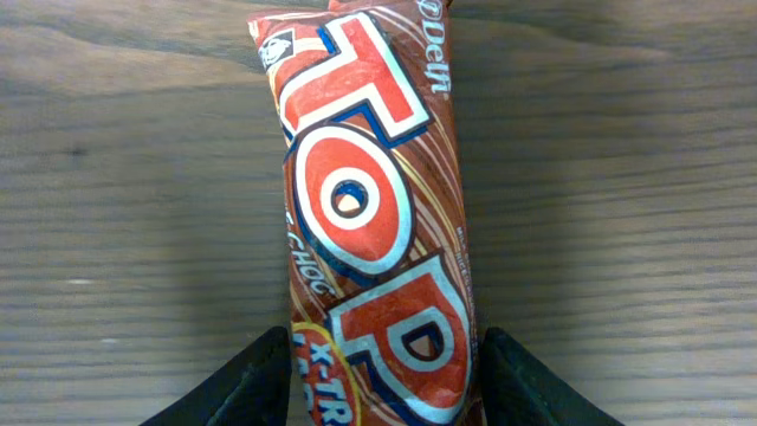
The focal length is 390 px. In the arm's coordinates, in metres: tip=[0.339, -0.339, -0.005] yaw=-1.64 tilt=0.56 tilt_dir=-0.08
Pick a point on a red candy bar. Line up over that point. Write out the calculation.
Red candy bar: at (356, 58)
Where the gripper would land: (378, 349)
Error right in the image: about -0.005 m
Error up in the image: about 0.064 m
Image right, in the arm's axes = (cos(yaw), sin(yaw)) = (cos(-1.64), sin(-1.64)) = (-0.069, -0.998)
Image up, in the arm's axes = (-sin(yaw), cos(yaw)) = (0.998, -0.069)
Move = error right * image right + error up * image up = -0.005 * (-0.069, -0.998) + 0.064 * (0.998, -0.069) = (0.064, 0.001) m
Target = tip + move = (0.339, -0.339) + (0.064, 0.001) = (0.403, -0.338) m
Distance to move = sqrt(0.064^2 + 0.001^2) = 0.064 m
Lined up before moving (within 0.02 m)? 0.064 >= 0.02, so no
